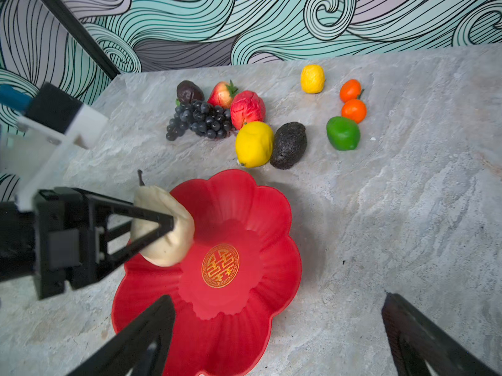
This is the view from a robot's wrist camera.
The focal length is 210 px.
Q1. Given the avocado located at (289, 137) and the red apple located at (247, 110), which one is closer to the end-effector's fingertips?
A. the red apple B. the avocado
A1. B

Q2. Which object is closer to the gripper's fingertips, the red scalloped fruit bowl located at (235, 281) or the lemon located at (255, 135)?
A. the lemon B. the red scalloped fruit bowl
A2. B

